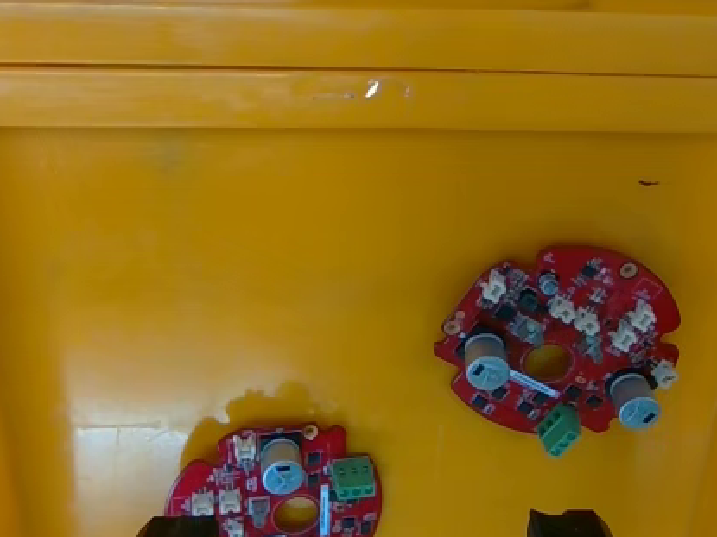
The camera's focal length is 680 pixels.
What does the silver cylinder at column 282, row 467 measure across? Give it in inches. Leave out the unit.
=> 0.6
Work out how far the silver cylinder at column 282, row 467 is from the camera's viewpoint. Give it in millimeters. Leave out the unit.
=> 262
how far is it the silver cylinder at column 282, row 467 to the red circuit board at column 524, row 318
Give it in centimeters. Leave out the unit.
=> 10.9
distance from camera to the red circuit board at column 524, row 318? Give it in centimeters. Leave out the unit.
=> 25.9
